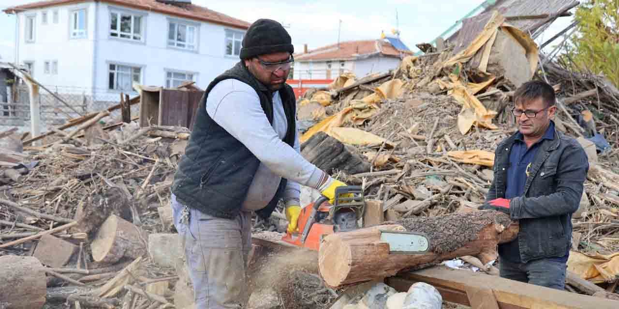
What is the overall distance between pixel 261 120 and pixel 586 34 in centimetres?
1389

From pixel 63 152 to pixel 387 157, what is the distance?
4640mm

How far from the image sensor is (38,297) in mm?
4426

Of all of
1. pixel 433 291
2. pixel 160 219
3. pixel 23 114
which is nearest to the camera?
pixel 433 291

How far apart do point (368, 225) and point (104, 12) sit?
2770cm

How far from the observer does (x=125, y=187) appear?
6.67m

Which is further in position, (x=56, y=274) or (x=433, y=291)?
(x=56, y=274)

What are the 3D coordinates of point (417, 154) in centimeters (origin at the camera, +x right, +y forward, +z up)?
(142, 712, 0)

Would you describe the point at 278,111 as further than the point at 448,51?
No

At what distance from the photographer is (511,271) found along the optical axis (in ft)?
10.5

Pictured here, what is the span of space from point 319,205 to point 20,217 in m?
4.57

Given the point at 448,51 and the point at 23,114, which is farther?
the point at 23,114

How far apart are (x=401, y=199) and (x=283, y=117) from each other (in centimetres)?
328

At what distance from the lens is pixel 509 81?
891cm

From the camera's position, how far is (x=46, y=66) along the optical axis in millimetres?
30219

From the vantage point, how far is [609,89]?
9680 mm

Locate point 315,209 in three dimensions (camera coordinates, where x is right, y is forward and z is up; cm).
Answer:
(3, 297, -30)

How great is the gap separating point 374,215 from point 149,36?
28.3m

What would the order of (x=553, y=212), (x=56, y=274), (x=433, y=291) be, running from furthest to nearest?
(x=56, y=274) → (x=553, y=212) → (x=433, y=291)

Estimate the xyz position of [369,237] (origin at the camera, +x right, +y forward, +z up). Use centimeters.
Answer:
(27, 244, -37)

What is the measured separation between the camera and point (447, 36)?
37.6 feet

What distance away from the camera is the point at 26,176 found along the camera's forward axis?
24.2 feet

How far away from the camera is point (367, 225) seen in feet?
10.6
